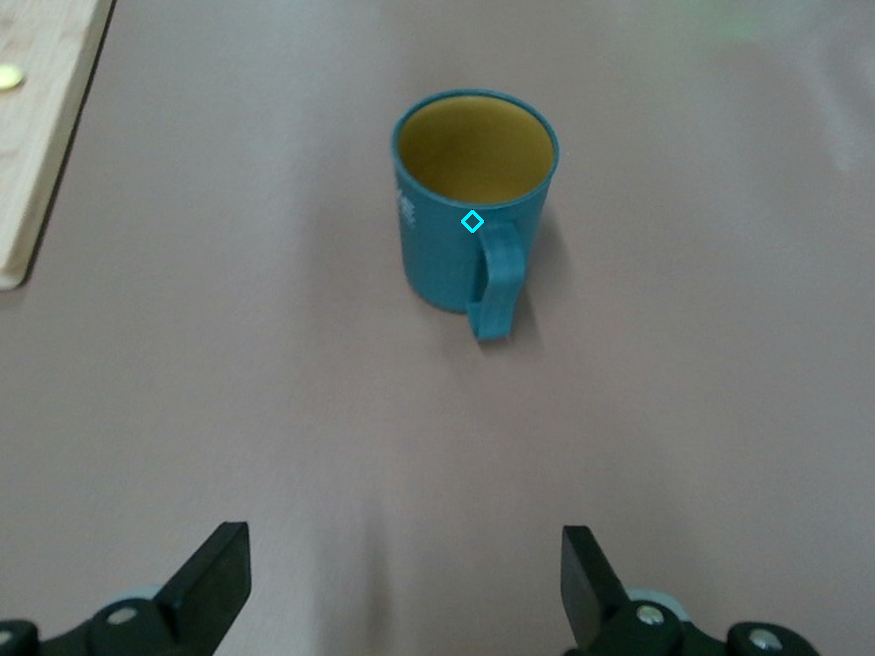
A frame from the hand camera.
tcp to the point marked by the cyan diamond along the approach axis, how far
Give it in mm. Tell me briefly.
Roughly 88 millimetres.
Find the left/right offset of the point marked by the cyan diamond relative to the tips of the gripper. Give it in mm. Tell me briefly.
24 millimetres right, more or less.
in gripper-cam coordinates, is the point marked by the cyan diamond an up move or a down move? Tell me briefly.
The answer is up.
